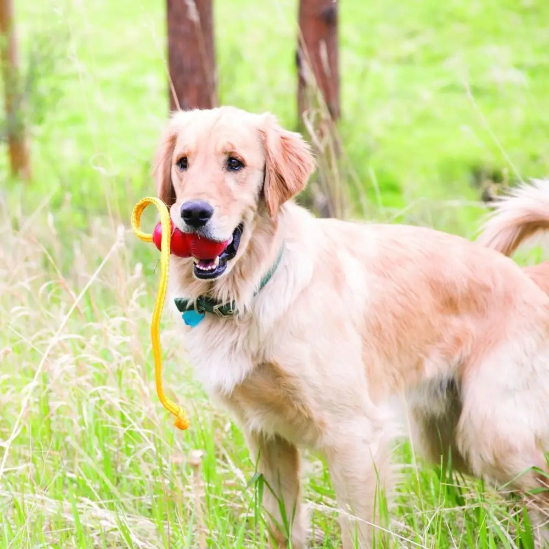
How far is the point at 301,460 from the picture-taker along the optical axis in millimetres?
6266

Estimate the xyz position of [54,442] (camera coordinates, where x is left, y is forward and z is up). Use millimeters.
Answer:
(888, 6492, -680)

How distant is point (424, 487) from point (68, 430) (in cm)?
142

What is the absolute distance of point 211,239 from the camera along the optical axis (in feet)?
16.9

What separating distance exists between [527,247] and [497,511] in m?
1.57

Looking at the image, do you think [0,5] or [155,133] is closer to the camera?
[0,5]

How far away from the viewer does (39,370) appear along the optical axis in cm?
482

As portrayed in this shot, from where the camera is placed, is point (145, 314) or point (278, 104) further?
point (278, 104)

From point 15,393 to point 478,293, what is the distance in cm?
223

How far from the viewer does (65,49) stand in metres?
14.0

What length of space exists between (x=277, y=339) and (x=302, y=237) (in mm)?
491

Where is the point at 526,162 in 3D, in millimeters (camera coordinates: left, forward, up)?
(-2500, 15922, 1112)

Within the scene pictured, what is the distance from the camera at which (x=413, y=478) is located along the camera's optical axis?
612 centimetres

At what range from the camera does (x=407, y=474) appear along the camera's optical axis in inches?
261

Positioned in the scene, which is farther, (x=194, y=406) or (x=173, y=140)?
(x=194, y=406)

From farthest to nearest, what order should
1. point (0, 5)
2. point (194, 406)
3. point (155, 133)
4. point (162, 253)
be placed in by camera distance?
point (155, 133), point (0, 5), point (194, 406), point (162, 253)

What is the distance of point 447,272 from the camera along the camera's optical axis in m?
6.20

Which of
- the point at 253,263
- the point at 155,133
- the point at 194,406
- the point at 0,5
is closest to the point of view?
the point at 253,263

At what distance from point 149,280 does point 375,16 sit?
19.3 metres

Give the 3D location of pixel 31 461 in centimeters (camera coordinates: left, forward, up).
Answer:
(84, 557, -65)

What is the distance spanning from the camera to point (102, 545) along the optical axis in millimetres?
5187

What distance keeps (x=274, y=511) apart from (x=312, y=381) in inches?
38.6

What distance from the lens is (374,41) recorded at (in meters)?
26.2
